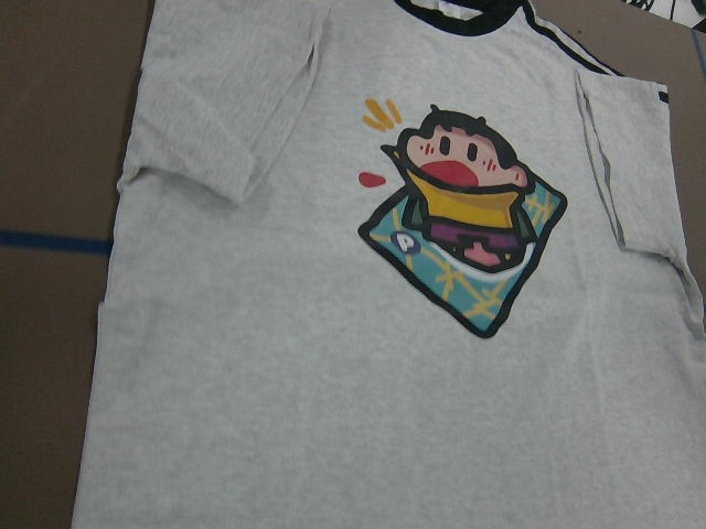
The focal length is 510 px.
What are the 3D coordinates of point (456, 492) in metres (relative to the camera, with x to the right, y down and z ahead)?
(0.070, 0.153, 0.350)

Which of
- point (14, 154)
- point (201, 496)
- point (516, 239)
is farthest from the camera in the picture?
point (516, 239)

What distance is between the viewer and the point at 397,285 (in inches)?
15.04

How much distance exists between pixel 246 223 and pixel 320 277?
63 millimetres

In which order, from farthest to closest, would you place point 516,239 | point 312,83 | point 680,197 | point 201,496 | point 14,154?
point 680,197 → point 516,239 → point 312,83 → point 14,154 → point 201,496

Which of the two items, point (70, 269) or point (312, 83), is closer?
point (70, 269)

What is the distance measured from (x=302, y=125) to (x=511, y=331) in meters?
0.230

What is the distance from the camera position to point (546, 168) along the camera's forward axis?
19.10 inches

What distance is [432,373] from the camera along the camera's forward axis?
1.216ft

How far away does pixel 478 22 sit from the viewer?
1.687 feet

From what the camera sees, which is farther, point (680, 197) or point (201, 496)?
point (680, 197)

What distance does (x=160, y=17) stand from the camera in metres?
0.382

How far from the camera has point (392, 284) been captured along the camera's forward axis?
0.381 meters

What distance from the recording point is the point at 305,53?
42.0 cm

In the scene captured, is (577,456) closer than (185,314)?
No

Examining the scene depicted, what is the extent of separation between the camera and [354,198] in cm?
39.1

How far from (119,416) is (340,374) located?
0.444ft

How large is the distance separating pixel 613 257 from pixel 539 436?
195mm

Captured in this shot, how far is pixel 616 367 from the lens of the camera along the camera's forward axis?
17.22 inches

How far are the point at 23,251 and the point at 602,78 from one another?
57.3 centimetres

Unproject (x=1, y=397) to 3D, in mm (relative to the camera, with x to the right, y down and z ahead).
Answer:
(-187, 69, 271)

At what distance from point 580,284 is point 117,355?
0.372 m

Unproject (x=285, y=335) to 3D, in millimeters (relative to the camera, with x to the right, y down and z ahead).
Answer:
(-45, 45, 339)
